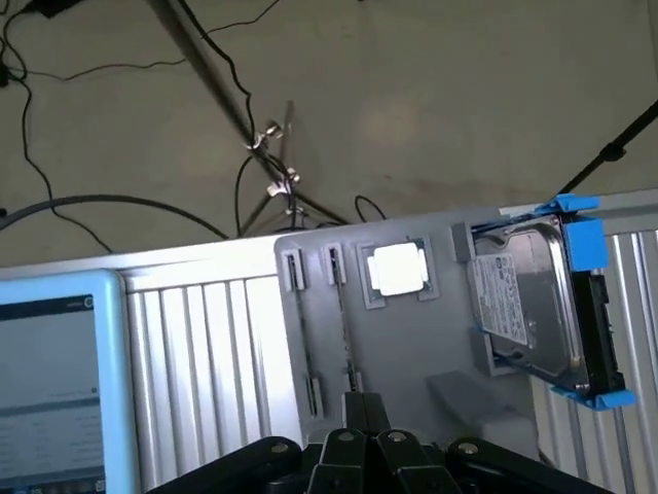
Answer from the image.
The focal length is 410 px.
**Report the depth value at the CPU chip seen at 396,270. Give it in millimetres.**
348 mm

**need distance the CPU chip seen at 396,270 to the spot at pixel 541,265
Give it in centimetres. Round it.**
13 cm

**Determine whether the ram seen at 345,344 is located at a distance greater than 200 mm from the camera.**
Yes

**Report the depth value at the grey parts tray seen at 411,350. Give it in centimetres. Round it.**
36 cm

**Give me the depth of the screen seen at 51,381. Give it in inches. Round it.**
13 in

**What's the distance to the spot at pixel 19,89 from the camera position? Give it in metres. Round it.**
1.26 m

